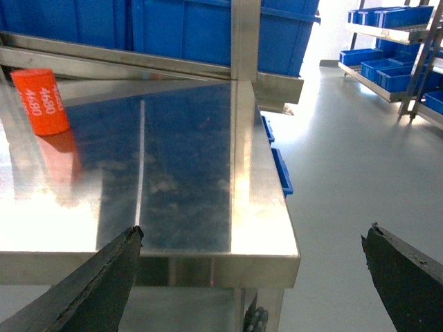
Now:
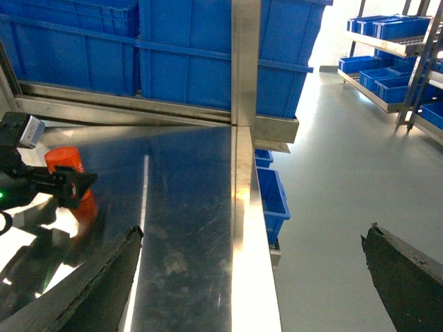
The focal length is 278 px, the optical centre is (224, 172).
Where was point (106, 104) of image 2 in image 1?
[95, 58]
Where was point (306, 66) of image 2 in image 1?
[312, 15]
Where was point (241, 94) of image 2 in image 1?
[242, 42]
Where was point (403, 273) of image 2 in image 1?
on the gripper
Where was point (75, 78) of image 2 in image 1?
[62, 33]
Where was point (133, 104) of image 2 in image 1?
[125, 59]
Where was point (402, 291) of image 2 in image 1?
on the gripper
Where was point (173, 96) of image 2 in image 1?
[168, 51]
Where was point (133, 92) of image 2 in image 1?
[126, 50]
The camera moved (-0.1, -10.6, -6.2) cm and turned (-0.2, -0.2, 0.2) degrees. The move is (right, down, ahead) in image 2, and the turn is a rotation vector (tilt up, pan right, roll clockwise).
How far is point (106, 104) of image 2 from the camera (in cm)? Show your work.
Match in image 1: (95, 58)
Lens distortion: small
Without the rotation = (95, 58) rotated by (0.2, 0.2, -0.2) degrees = (96, 57)
Shift in y = 57 - 104 = -47 px
Pixels from centre = 57 - 172 = -115 px
Depth = (focal length * move down - pixels from centre * move ahead) / shift = (278 * (-10.6) - (-115) * (-6.2)) / (-47) = (-2946.8 - 713) / (-47) = -3659.8 / (-47) = 77.9 cm
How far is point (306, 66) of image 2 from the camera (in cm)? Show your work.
Match in image 1: (312, 15)
Lens distortion: small
Without the rotation = (312, 15) rotated by (0.2, 0.2, -0.2) degrees = (313, 13)
Shift in y = 13 - 66 = -53 px
Pixels from centre = 13 - 172 = -159 px
Depth = (focal length * move down - pixels from centre * move ahead) / shift = (278 * (-10.6) - (-159) * (-6.2)) / (-53) = (-2946.8 - 985.8) / (-53) = -3932.6 / (-53) = 74.2 cm
